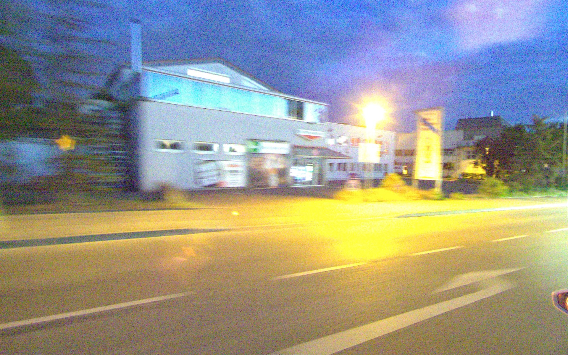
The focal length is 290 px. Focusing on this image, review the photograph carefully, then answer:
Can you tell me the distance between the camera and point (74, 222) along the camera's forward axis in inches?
280

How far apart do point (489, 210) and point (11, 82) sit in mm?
18565

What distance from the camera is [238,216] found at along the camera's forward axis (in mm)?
9156

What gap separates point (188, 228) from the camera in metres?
7.31

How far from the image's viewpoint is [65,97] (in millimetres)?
7473

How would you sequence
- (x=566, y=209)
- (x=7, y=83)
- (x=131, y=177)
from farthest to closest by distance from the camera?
1. (x=131, y=177)
2. (x=566, y=209)
3. (x=7, y=83)

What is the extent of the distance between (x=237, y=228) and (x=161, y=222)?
1988mm

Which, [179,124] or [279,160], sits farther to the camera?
[279,160]

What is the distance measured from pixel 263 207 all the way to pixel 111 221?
4.92 m

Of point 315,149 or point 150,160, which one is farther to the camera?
point 315,149

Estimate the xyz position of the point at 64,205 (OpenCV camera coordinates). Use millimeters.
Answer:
(-6106, 686, 8021)

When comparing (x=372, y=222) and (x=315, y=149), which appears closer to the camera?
(x=372, y=222)

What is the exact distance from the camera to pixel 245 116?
67.9 feet

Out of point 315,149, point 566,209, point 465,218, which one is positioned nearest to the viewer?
point 465,218

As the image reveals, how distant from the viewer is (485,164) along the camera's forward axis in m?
41.4

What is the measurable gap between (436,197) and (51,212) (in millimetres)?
16577

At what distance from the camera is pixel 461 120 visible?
63215 mm

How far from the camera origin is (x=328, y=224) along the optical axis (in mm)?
9092

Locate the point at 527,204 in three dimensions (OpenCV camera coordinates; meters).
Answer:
(13.59, 1.34, 16.42)

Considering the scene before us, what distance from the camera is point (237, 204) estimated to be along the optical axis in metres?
11.7

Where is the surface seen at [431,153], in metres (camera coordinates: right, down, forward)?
(8.79, -1.54, 17.64)

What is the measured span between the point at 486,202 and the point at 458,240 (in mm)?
11131

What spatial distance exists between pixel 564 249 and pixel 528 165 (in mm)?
21034
